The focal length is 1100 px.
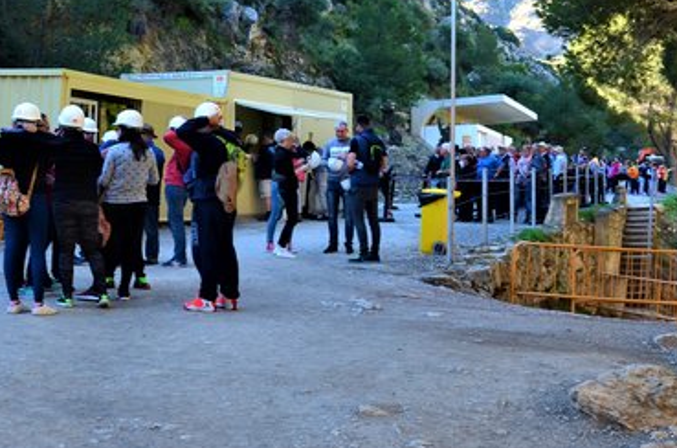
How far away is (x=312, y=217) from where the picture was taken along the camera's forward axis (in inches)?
938

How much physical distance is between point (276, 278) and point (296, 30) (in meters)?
38.4

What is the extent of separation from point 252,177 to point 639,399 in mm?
18094

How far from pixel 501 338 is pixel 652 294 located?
390 inches

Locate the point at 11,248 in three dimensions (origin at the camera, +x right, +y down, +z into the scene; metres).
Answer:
(-2.70, 0.19, 9.54)

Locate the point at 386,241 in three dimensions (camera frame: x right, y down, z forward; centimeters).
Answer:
(84, 29, 1920)

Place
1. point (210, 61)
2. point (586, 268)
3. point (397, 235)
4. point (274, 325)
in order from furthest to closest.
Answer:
point (210, 61) > point (397, 235) > point (586, 268) > point (274, 325)

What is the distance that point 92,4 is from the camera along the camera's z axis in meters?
26.4

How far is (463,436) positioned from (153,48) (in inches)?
1307

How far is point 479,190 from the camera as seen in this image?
24988 mm

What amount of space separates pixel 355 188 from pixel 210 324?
588 centimetres

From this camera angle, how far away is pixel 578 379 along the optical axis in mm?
7288

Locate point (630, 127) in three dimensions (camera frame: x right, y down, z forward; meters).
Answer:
(18.40, -6.04, 68.03)

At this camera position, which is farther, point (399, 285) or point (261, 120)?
point (261, 120)

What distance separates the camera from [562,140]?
61.9 m

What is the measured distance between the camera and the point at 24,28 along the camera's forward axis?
2572 centimetres

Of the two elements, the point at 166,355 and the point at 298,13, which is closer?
the point at 166,355

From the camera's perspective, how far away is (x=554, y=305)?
16.8 m

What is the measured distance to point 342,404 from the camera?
6.51 m

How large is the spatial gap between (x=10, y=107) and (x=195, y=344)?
1033 cm

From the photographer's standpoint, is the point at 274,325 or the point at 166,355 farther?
the point at 274,325

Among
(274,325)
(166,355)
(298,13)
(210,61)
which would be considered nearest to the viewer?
(166,355)

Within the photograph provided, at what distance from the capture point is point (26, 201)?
30.7 ft
